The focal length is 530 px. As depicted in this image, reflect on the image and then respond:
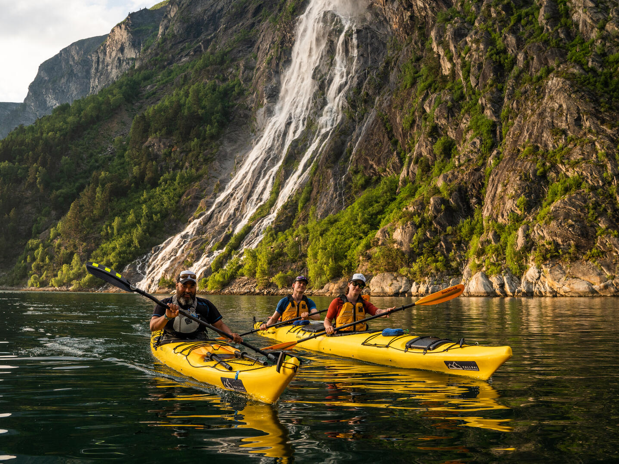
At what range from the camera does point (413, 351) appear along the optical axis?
35.4 feet

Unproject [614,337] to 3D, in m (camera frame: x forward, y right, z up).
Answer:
(15.03, 8.27, -2.86)

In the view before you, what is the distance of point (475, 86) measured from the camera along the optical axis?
198ft

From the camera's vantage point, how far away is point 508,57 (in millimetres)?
58304

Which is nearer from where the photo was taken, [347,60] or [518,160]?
[518,160]

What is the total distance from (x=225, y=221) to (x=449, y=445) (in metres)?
69.4

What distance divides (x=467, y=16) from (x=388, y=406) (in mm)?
66455

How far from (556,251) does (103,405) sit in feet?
132

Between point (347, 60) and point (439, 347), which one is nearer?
point (439, 347)

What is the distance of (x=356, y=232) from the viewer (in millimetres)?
59240

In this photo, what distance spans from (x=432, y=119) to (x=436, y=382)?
2226 inches

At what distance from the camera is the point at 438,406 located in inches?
291

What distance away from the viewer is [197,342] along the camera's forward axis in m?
10.1

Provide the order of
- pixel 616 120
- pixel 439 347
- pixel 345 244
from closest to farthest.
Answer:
pixel 439 347 → pixel 616 120 → pixel 345 244

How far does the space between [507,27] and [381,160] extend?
19.9m

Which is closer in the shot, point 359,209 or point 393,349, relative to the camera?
point 393,349

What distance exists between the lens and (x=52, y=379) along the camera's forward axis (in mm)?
9169

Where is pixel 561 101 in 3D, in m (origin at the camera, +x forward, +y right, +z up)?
(48.31, 22.06, 11.51)

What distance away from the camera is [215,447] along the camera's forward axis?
5.32 metres

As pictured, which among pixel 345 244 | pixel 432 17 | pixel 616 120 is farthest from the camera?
pixel 432 17

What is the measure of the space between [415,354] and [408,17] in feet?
234

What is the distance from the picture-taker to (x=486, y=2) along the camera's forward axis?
6234 centimetres

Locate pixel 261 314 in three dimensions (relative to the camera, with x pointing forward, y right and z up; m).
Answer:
(26.85, -2.45, -4.18)
